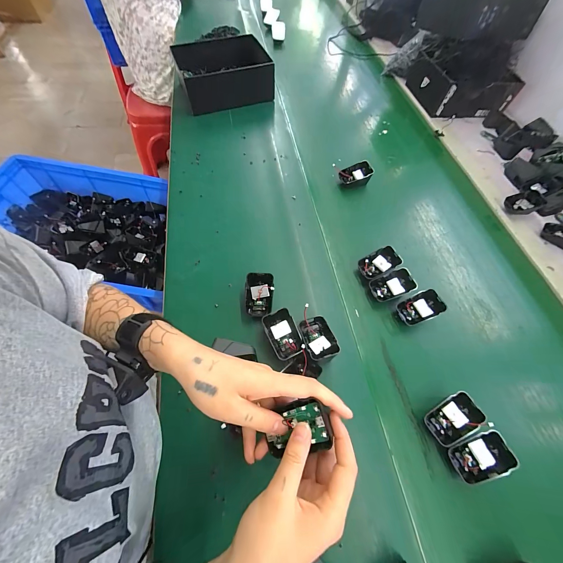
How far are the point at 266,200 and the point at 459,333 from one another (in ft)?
1.438

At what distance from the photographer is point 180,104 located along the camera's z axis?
2.269 feet

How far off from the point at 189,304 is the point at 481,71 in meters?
0.952

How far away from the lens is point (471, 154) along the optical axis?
27.16 inches

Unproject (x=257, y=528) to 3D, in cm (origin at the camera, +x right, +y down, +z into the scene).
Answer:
(-1.8, 18.5, 19.4)

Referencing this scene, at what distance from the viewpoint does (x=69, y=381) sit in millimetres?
201

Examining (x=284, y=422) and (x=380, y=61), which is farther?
(x=380, y=61)

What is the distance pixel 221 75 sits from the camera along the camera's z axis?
646mm

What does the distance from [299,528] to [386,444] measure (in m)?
0.211

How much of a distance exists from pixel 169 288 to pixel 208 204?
0.202 meters

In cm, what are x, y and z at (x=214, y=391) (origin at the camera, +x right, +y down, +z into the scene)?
(-5.8, 9.7, 22.7)

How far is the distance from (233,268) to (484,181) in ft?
2.124

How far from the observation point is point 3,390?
16.3 cm

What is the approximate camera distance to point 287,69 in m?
0.927

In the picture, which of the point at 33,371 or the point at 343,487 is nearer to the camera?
the point at 33,371

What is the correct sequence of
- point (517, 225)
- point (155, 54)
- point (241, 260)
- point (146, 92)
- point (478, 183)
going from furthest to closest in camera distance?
1. point (146, 92)
2. point (155, 54)
3. point (478, 183)
4. point (517, 225)
5. point (241, 260)

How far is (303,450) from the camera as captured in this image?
0.728 feet

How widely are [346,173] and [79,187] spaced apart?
903 millimetres

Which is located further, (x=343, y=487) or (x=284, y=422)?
(x=284, y=422)

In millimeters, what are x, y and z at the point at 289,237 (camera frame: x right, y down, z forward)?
(15, -86, 504)

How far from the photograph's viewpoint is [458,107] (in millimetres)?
743

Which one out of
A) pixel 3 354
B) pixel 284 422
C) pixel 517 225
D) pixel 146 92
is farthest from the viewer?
pixel 146 92

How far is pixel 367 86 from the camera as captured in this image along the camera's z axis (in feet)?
3.402
